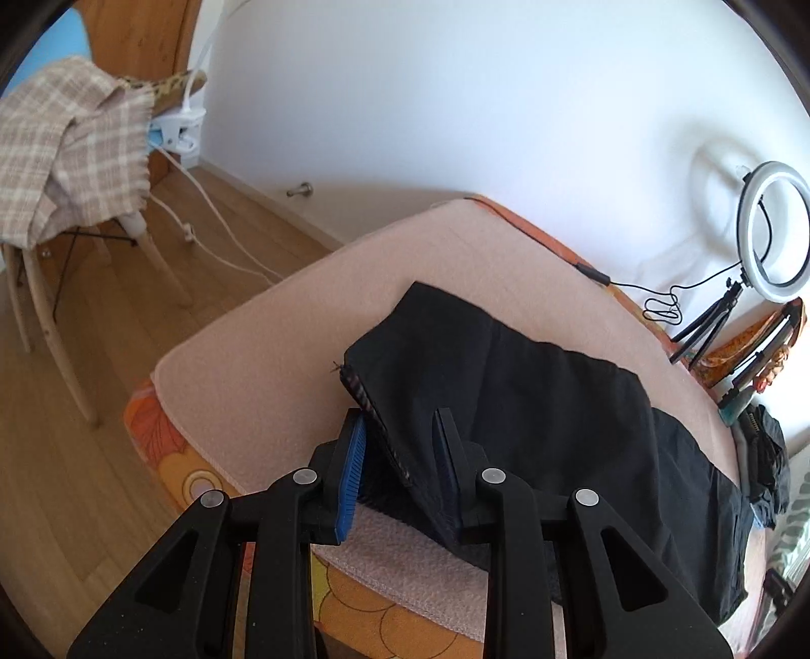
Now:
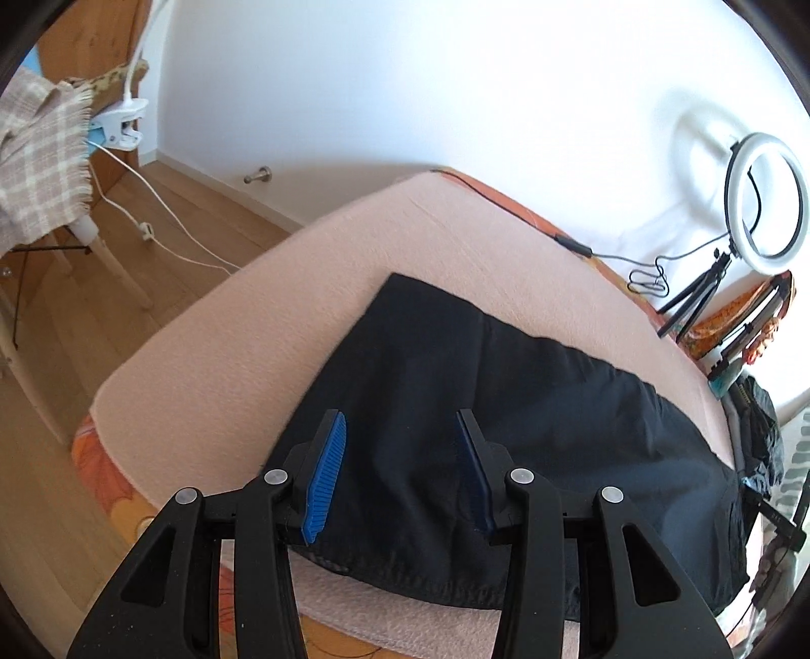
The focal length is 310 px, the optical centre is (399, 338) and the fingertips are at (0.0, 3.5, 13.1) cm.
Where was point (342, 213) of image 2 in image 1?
[382, 233]
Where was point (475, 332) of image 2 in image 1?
[485, 335]
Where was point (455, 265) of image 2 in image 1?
[483, 285]
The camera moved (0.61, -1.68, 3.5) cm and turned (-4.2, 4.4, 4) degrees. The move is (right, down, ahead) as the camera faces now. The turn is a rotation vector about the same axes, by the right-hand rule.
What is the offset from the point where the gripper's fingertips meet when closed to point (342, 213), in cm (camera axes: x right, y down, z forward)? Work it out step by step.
Same point in image 1: (382, 233)
Lens distortion: too large to triangulate
Depth by eye ≈ 28.5 cm
Right of the camera ≈ -5.6 cm
Down from the camera ≈ -12.3 cm
From the fingertips = (right, down, depth) - fingertips = (-5.6, -12.3, 28.5) - (0.0, 3.5, 13.1) = (-5.6, -15.8, 15.4) cm
If I closed now, would that point be between the fingertips? no
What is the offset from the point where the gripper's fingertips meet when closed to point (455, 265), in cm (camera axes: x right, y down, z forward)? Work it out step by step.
Same point in image 1: (483, 285)
Lens distortion: small
With the camera's turn undone = (483, 285) rotated by (4.2, -4.4, -4) degrees = (454, 257)
Disparity in y = 257 - 265 = -8 px, too small to triangulate
Depth by eye ≈ 28.5 cm
Right of the camera ≈ 5.3 cm
Down from the camera ≈ -6.9 cm
From the fingertips = (right, down, depth) - fingertips = (5.3, -6.9, 28.5) - (0.0, 3.5, 13.1) = (5.3, -10.4, 15.4) cm
If I closed now, would that point be between the fingertips? no
